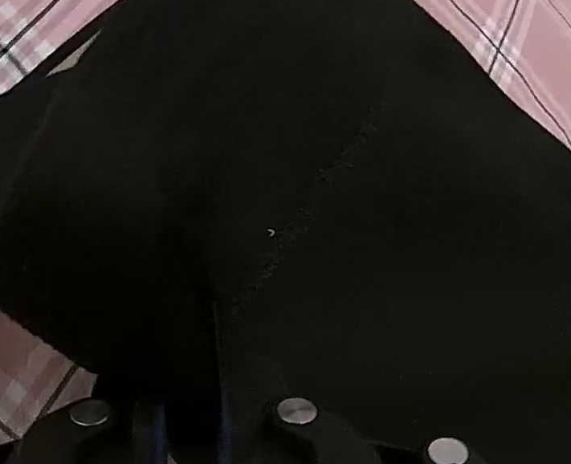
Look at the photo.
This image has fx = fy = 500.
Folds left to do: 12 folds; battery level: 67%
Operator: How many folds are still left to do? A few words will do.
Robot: 12 folds left
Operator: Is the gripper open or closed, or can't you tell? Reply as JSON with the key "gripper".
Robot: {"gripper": "can't tell"}
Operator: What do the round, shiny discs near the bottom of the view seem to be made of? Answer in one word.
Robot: Metal
Operator: What's the range from the camera to the spot at (164,137)?
Robot: About 121 mm from the camera.
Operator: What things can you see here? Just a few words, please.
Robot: Black cloth, pink plaid fabric, gripper parts with round silvery discs
